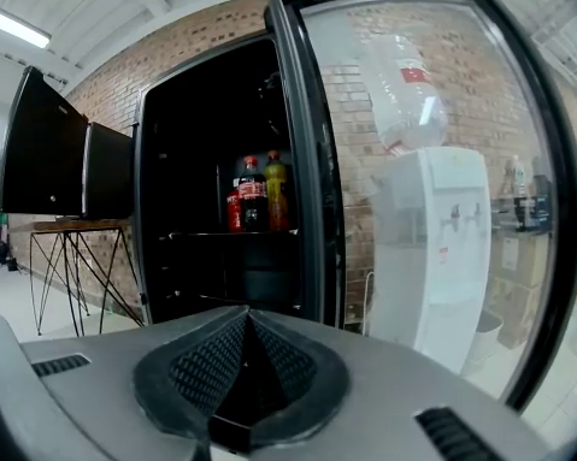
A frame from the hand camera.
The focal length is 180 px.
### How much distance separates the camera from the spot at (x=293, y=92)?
Approximately 16.8 centimeters.

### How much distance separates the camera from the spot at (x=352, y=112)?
Approximately 83.7 centimeters.

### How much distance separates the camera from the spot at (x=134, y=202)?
Approximately 29.1 centimeters.

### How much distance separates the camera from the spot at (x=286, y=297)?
Approximately 59.3 centimeters.

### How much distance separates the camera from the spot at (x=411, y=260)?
Approximately 53.9 centimeters.

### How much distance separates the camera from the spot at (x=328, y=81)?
Approximately 83.0 centimeters.

